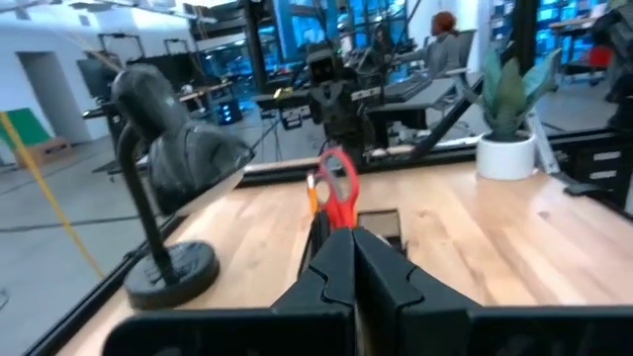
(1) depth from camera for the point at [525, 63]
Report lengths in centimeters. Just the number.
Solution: 63.2
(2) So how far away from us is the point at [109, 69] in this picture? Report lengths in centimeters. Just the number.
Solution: 377.6
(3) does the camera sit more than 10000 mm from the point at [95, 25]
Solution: no
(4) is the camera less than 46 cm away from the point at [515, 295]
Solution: yes
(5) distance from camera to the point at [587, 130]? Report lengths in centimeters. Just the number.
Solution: 71.1
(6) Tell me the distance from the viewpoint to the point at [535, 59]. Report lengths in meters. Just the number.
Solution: 0.624
